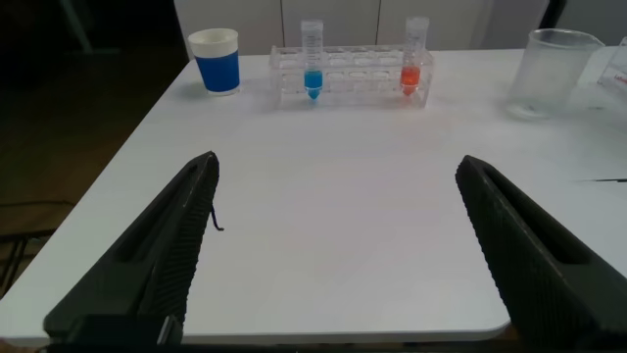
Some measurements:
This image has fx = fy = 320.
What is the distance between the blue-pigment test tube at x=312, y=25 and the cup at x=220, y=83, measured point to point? 18.0cm
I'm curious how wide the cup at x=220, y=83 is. 6.3cm
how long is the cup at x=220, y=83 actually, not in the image 10.7cm
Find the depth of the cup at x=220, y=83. 52.3cm
